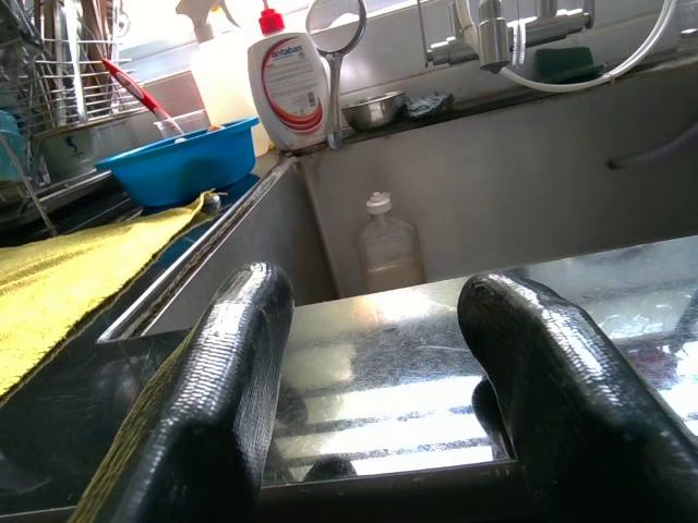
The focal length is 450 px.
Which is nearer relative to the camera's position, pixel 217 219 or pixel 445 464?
pixel 445 464

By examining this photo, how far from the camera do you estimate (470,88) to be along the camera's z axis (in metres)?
0.543

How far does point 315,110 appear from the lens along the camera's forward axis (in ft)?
1.758

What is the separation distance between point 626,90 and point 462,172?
0.201m

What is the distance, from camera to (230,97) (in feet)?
1.818

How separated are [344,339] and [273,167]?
1.210ft

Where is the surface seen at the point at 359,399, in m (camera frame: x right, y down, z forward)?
(0.001, 0.034, 0.108)

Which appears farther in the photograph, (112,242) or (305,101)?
(305,101)

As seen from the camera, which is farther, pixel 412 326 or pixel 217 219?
pixel 217 219

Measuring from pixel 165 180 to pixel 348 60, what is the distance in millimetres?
288

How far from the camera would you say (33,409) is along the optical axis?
15.2 cm

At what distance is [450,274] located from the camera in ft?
2.013

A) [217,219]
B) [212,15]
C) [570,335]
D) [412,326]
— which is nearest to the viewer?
[570,335]

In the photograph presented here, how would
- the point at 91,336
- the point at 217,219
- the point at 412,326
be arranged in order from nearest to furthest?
the point at 412,326
the point at 91,336
the point at 217,219

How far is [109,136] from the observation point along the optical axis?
0.549 m

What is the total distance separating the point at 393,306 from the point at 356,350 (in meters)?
0.025

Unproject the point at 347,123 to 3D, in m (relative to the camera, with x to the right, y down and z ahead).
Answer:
(-0.010, -0.175, 0.553)

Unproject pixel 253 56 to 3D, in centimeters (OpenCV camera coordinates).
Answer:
(-11.9, -24.2, 51.3)

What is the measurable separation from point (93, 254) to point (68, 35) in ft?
0.995

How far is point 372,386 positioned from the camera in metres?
0.111

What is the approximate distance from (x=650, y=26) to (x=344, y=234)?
44.4 centimetres

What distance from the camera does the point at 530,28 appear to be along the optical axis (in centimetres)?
49.1

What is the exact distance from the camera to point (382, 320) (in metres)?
0.139
